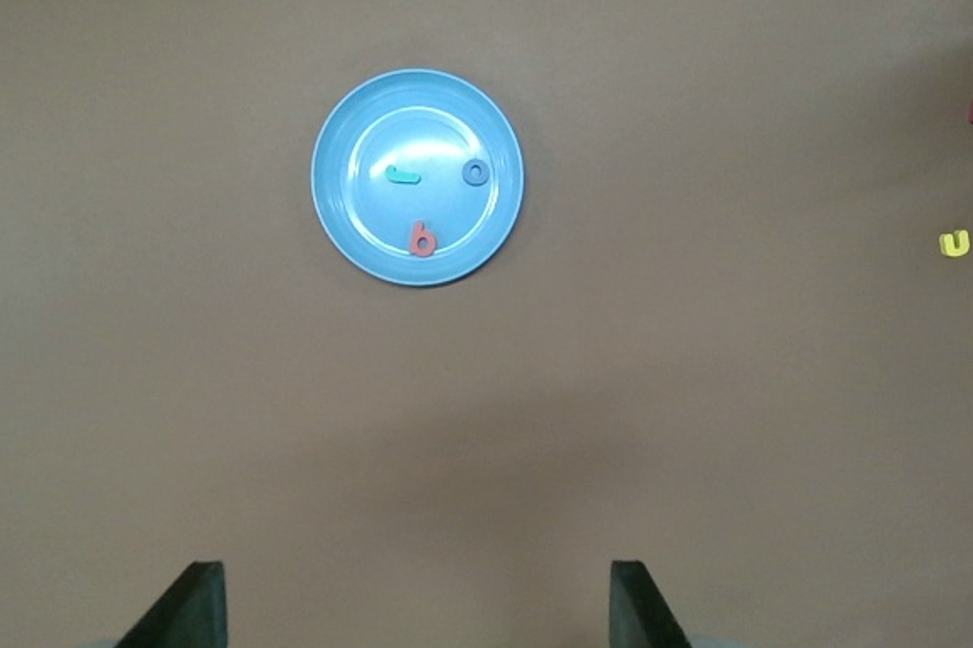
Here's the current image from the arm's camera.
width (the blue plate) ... 8 inches
